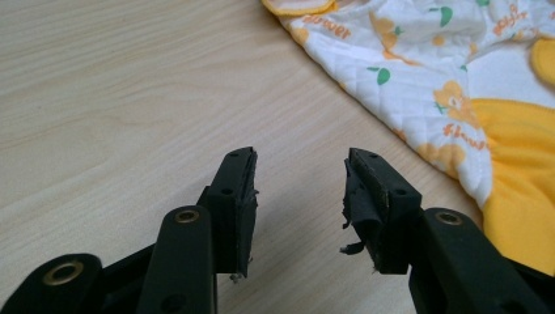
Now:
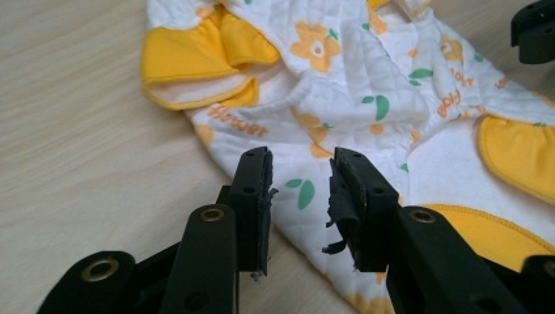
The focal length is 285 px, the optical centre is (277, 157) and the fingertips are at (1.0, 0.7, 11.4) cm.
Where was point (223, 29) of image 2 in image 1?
out of view
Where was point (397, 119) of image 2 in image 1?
[457, 29]
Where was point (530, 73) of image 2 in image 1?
out of view
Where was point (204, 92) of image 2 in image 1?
[300, 4]
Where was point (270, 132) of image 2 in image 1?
[351, 36]
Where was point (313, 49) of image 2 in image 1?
out of view
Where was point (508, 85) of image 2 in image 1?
out of view
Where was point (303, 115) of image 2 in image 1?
[379, 20]
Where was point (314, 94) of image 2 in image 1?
[389, 3]
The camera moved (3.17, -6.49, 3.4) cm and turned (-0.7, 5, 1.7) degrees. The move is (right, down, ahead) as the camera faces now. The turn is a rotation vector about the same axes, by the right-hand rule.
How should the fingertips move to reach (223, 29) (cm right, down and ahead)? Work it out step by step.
In image 1: out of view, so can't triangulate
Depth ≈ 16.2 cm
Right of the camera = (x - centre x) × depth / focal length = (223 - 277) × 16.2 / 285 = -3.1 cm
Down from the camera = (y - centre y) × depth / focal length = (29 - 157) × 16.2 / 285 = -7.3 cm
From the fingertips = (right, down, depth) - fingertips = (-3.1, -7.3, 16.2) - (1.0, 0.7, 11.4) = (-4.1, -8.0, 4.8) cm
Between the fingers? no
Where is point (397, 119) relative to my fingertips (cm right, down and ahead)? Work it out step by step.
In image 1: (457, 29)
Lens distortion: small
Without the rotation = (457, 29) rotated by (0.7, -5, -1.7) degrees = (421, 26)
Parallax in y = 26 - 119 = -93 px
Pixels from centre = 26 - 157 = -131 px
Depth = (focal length × move down - pixels from centre × move ahead) / parallax = (285 × (-6.49) - (-131) × 3.4) / (-93) = (-1849.65 - (-445.4)) / (-93) = -1404.25 / (-93) = 15.1 cm
Right of the camera = (x - centre x) × depth / focal length = (397 - 277) × 15.1 / 285 = 6.4 cm
Down from the camera = (y - centre y) × depth / focal length = (119 - 157) × 15.1 / 285 = -2.0 cm
From the fingertips = (right, down, depth) - fingertips = (6.4, -2.0, 15.1) - (1.0, 0.7, 11.4) = (5.4, -2.7, 3.7) cm
Between the fingers? no
